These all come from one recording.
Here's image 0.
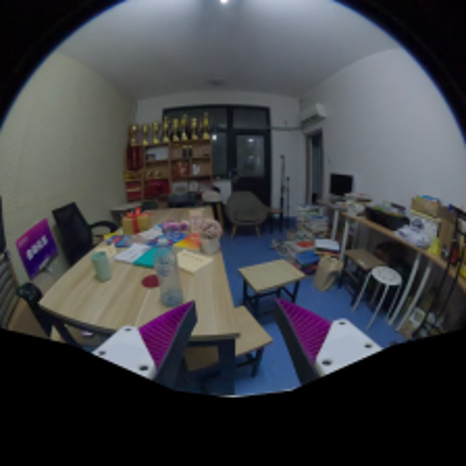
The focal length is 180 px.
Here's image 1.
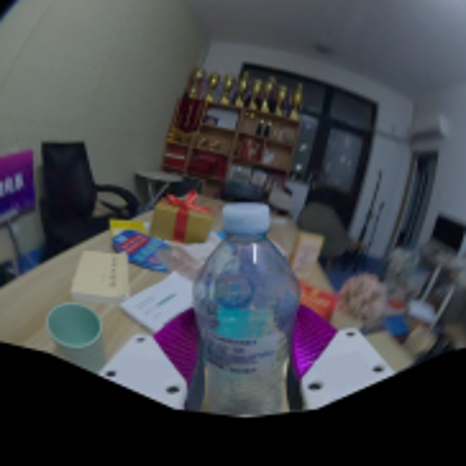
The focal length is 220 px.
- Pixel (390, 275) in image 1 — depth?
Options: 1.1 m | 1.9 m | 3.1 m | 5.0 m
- 1.9 m
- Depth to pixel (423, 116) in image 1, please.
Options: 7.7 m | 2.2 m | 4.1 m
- 2.2 m
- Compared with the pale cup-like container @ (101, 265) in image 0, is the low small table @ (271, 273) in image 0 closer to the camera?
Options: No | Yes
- No
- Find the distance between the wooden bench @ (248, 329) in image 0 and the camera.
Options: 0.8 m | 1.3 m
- 0.8 m
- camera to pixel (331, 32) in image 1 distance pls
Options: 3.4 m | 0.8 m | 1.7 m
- 1.7 m
